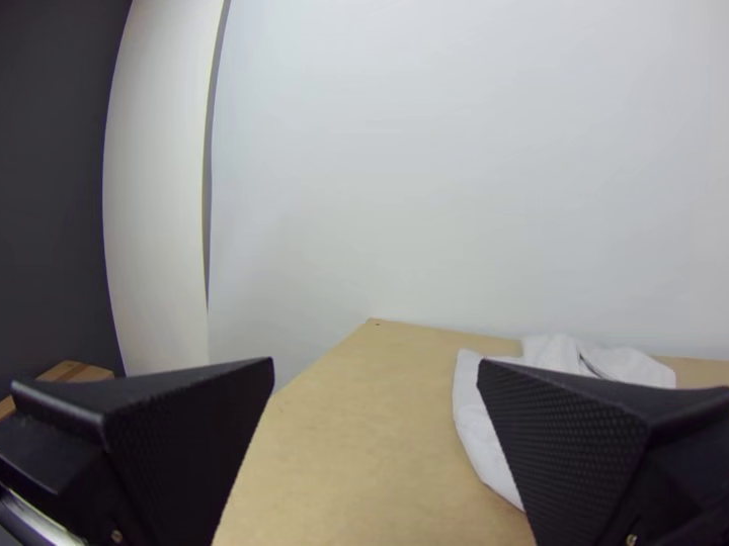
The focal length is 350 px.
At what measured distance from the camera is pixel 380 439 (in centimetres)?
29.7

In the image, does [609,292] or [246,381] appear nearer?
[246,381]

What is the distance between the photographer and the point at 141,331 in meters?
0.93

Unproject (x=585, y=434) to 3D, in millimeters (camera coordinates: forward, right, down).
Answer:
(51, 42, 31)

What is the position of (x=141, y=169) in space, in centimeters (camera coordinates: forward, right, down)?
(80.3, -62.5, -29.1)

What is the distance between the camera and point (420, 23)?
48.5cm

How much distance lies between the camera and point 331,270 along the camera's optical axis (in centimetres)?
63.1

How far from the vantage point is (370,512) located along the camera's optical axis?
0.21 meters

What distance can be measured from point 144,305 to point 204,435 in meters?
1.04

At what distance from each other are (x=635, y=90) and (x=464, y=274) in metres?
0.45

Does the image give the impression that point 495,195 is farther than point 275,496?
Yes

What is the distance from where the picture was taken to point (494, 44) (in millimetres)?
454

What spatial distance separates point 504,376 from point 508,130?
19.78 inches

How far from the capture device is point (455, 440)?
0.29 meters

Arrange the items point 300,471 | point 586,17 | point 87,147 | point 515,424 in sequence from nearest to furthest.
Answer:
point 515,424, point 300,471, point 586,17, point 87,147

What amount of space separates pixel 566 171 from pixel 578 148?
4.5cm

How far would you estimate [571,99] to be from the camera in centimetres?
43.3

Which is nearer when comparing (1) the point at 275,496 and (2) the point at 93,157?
(1) the point at 275,496

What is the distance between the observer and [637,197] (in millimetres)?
427

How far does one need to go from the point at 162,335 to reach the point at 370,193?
0.73 m

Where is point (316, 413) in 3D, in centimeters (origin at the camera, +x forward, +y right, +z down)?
(33.7, -5.0, 14.4)

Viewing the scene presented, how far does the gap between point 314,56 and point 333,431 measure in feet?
2.03

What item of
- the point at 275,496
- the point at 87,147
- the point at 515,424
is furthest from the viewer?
the point at 87,147
